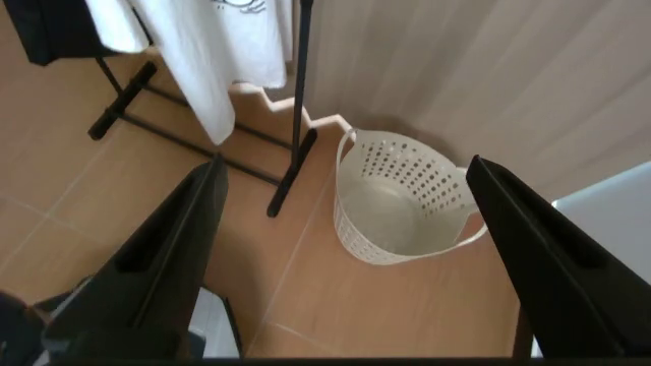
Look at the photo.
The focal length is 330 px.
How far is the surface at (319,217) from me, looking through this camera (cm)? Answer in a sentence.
The range from the camera to the surface at (319,217) is 117.7cm.
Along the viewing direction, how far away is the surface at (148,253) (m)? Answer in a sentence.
The surface at (148,253) is at a depth of 0.097m.
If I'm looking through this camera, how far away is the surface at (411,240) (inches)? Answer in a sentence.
The camera is separated from the surface at (411,240) by 46.0in.
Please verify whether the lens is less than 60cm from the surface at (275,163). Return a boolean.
false
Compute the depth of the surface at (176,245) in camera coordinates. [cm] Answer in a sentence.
The camera is separated from the surface at (176,245) by 9.6cm.
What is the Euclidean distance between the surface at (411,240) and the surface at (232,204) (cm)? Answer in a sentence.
The actual distance between the surface at (411,240) and the surface at (232,204) is close to 65.0cm.
